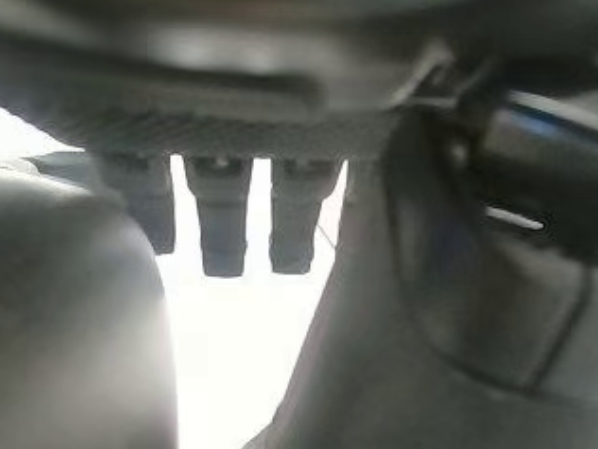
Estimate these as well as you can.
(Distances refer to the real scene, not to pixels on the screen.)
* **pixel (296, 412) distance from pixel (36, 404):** 3.6 centimeters.
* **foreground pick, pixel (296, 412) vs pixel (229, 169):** Pixel (296, 412).
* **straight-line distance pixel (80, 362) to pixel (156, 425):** 1.8 centimeters.
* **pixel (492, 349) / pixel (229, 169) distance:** 6.6 centimeters.
